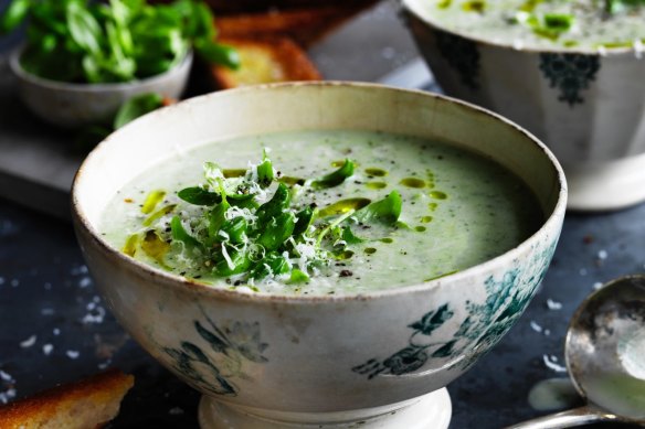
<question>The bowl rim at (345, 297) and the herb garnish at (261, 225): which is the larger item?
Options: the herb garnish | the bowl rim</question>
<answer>the bowl rim</answer>
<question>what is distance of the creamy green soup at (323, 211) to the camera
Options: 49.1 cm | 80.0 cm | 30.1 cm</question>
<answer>49.1 cm</answer>
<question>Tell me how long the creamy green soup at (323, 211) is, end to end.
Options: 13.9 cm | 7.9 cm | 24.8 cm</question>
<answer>13.9 cm</answer>
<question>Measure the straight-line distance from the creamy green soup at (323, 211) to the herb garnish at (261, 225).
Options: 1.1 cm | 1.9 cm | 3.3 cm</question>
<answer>3.3 cm</answer>
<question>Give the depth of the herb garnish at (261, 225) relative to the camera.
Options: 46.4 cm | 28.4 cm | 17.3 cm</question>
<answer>46.4 cm</answer>
